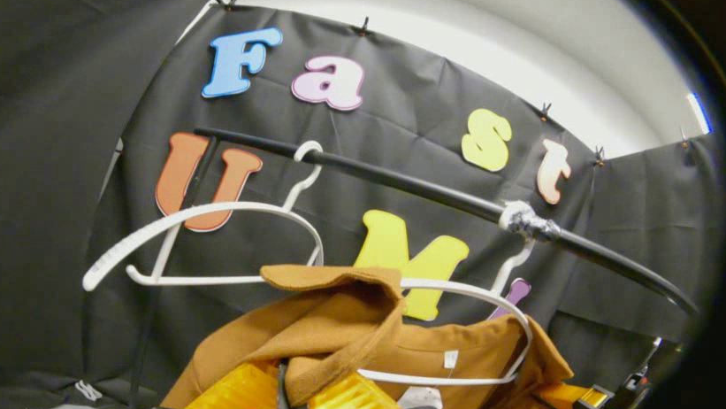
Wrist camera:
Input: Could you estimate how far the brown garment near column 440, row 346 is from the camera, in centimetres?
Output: About 20.9 centimetres from the camera.
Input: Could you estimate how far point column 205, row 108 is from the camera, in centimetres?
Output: About 75.1 centimetres from the camera.
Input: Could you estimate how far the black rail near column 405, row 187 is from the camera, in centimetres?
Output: About 25.3 centimetres from the camera.
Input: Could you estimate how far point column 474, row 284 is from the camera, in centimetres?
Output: About 76.3 centimetres from the camera.
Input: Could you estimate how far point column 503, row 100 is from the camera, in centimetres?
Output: About 86.5 centimetres from the camera.
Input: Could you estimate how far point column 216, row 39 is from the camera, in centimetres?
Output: About 78.0 centimetres from the camera.
